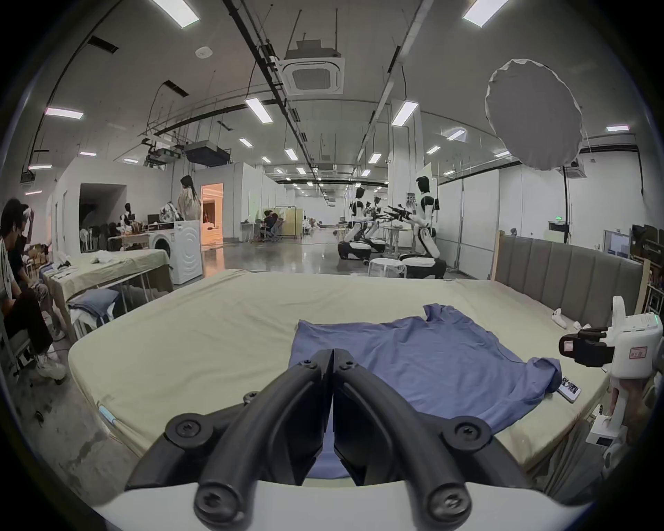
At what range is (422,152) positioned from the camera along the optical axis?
5.449m

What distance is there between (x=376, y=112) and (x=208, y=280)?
6.201 m

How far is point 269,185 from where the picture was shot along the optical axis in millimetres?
8231

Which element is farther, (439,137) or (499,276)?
(439,137)

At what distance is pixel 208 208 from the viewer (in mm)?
6994

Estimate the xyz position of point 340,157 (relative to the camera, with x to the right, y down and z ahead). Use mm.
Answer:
(414, -5184, 8431)

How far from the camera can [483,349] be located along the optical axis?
1.349ft

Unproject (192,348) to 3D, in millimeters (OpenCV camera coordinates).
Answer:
(-367, 217, 403)

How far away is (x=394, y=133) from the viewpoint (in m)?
5.402

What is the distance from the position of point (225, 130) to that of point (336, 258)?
8.114 meters

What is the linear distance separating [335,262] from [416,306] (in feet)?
11.012

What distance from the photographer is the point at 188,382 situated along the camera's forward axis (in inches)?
11.55

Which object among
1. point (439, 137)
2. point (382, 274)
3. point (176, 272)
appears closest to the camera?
point (382, 274)

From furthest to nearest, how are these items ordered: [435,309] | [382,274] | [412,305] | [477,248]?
[477,248]
[382,274]
[412,305]
[435,309]

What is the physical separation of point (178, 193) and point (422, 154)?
29.145ft

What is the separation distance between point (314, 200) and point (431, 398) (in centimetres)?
868.9

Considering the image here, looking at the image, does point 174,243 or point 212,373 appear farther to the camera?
point 174,243

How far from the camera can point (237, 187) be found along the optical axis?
21.429ft

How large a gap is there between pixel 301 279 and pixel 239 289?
35.7 cm

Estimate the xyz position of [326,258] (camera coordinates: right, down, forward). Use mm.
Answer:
(-134, -184, 4523)

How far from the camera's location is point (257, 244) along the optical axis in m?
6.615

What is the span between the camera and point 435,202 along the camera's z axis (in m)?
2.480

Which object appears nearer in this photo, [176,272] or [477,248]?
[176,272]
